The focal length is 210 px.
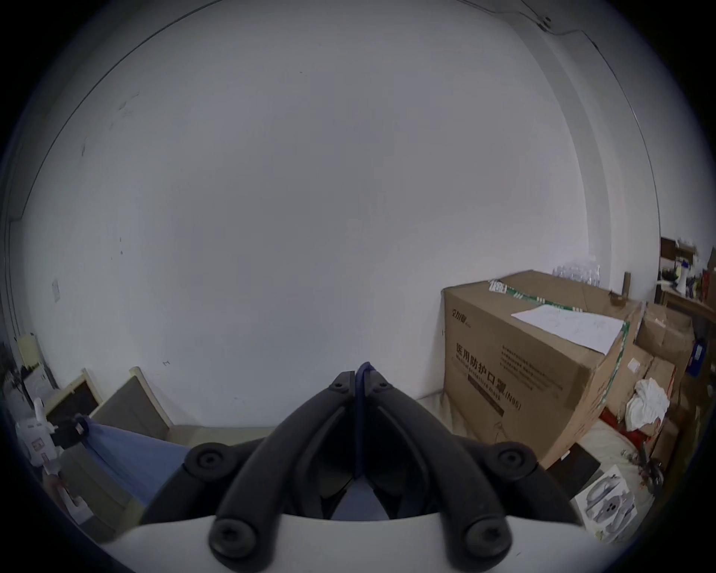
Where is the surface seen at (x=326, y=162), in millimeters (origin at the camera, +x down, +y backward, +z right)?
(-411, -618, -103)

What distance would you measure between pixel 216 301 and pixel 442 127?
42.59 inches

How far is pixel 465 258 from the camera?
762 mm

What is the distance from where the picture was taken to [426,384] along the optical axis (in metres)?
0.872

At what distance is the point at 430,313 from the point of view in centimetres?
79.1

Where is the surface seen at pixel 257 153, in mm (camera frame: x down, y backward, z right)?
(-453, -575, -341)

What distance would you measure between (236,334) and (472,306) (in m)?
0.831

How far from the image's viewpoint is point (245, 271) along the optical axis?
65.7cm

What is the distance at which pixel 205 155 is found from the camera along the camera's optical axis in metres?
0.539

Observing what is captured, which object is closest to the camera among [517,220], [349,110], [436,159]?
[349,110]

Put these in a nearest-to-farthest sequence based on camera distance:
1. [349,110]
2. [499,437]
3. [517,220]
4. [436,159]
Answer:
[499,437] < [349,110] < [436,159] < [517,220]

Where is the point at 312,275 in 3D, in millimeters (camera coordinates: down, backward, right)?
(-38, -694, -151)

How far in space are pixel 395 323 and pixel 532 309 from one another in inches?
18.89

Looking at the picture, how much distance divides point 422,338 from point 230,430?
1.001 meters

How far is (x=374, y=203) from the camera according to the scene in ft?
2.200

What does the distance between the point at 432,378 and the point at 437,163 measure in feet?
2.947

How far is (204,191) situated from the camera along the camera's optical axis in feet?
1.872

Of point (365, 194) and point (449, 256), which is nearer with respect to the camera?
point (365, 194)

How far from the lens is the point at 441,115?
0.617m

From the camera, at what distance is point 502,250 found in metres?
0.777

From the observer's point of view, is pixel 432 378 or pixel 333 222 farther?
pixel 432 378

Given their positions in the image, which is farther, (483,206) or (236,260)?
(483,206)

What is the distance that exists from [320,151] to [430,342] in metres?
0.829
